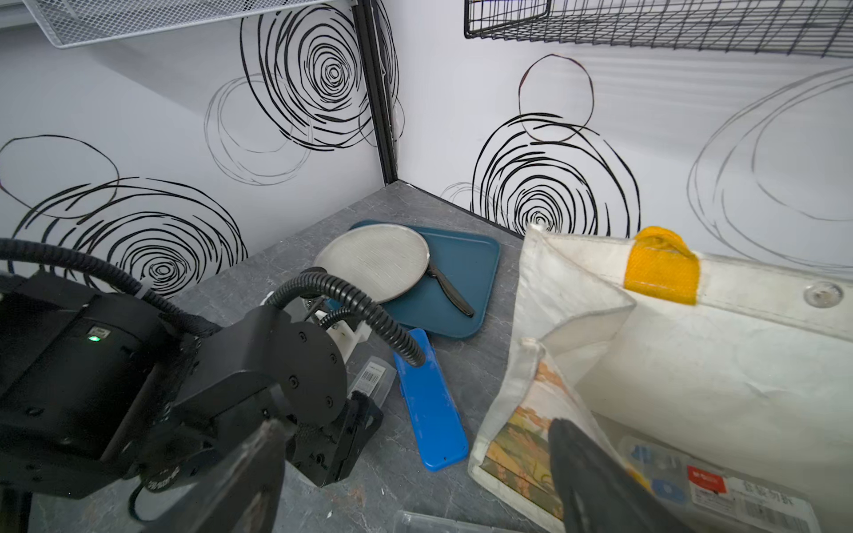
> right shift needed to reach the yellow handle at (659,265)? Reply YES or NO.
YES
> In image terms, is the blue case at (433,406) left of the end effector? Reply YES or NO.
NO
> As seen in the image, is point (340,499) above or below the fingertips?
Point (340,499) appears below the fingertips in the image.
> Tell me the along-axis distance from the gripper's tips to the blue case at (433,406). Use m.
Something like 0.171 m.
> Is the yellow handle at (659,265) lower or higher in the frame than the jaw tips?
The yellow handle at (659,265) is higher in the frame.
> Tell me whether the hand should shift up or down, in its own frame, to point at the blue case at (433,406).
In the tool frame, pointing straight at the blue case at (433,406) requires the gripper to move down.
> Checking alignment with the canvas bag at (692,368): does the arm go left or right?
For the canvas bag at (692,368), it's right.
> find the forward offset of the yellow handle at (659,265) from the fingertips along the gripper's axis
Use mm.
115 mm or so.
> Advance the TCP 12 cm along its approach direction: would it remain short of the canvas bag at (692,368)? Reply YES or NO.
NO
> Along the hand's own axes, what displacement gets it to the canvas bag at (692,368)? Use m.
It's 0.187 m right, 0.062 m down and 0.092 m forward.
